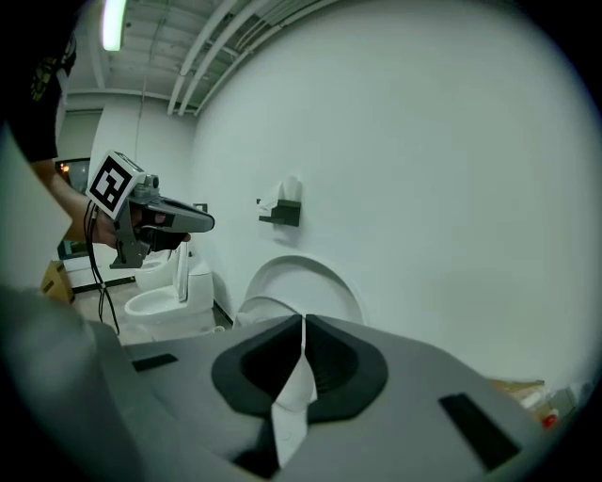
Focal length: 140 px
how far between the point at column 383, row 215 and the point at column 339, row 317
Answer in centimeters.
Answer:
30.4
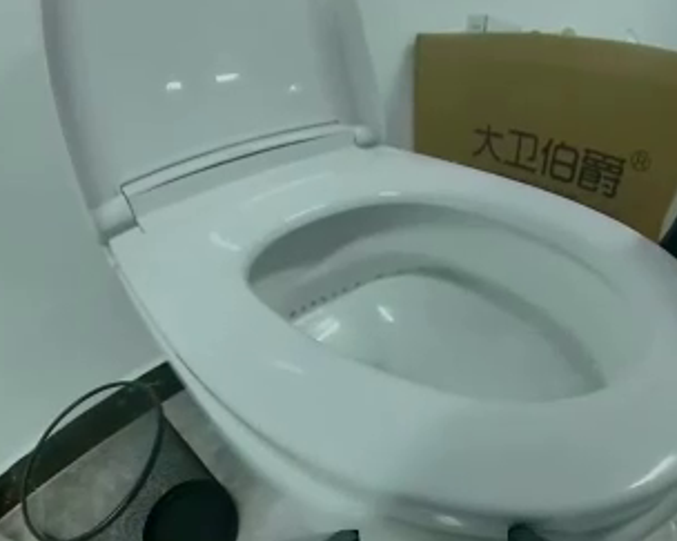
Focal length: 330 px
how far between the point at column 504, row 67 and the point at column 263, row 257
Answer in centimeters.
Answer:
63.1
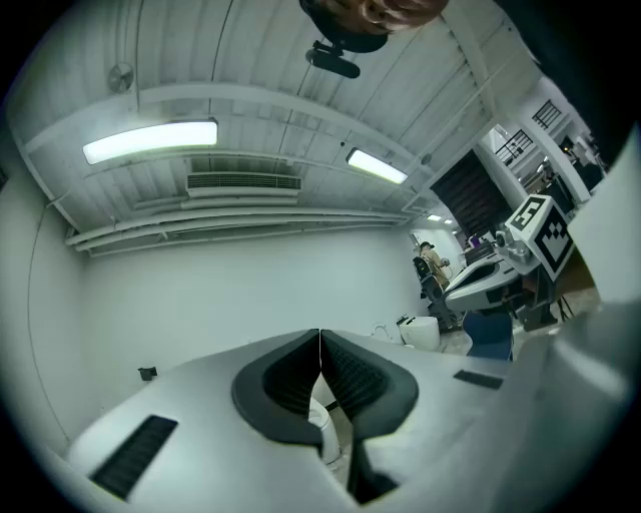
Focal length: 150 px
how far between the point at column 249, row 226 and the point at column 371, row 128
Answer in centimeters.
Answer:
204.9
